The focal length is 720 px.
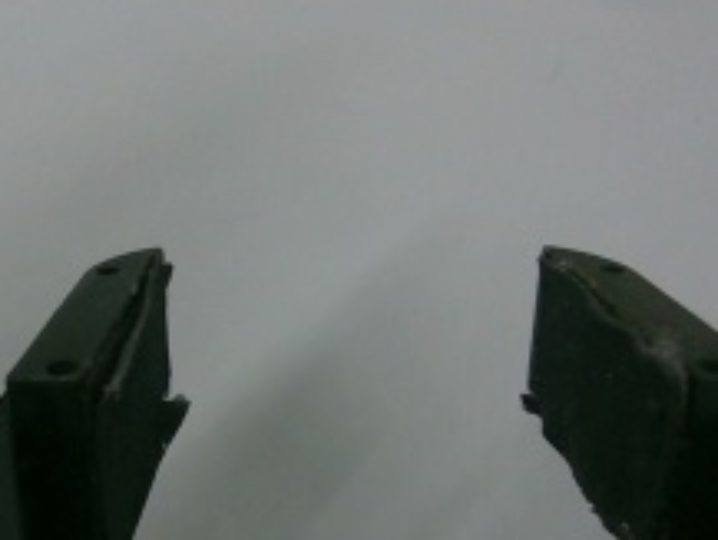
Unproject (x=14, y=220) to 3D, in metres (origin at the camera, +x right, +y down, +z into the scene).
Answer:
(-0.075, -0.011, 0.149)

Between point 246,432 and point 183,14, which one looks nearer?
point 246,432

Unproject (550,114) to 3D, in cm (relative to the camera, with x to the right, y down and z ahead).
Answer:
(4.5, -3.7, 17.4)

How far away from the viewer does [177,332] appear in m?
0.142

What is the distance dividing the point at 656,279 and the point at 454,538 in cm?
6.9

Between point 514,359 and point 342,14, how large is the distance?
96mm

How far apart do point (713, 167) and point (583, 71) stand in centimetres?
3.7

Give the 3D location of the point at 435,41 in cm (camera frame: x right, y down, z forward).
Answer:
(1.9, -5.7, 18.0)

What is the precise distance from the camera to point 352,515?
131 mm

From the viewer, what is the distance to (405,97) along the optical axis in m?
0.172

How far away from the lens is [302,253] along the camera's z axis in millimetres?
153

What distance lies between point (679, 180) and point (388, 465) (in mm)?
94

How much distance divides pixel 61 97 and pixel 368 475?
0.110 m

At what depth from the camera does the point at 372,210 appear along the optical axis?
159 millimetres

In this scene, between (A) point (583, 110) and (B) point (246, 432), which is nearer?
(B) point (246, 432)

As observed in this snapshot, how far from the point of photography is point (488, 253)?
6.18 inches

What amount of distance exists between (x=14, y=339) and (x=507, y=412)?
0.323 feet

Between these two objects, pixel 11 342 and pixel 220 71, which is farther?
pixel 220 71

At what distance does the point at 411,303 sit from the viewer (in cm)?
15.0

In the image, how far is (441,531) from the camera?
0.132m

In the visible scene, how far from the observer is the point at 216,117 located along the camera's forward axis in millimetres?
165
